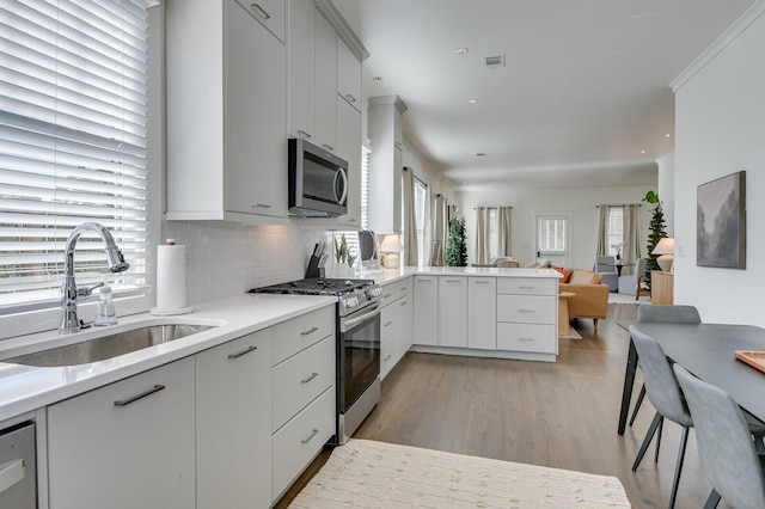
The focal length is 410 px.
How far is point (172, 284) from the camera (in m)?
1.79
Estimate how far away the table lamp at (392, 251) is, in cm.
480.1
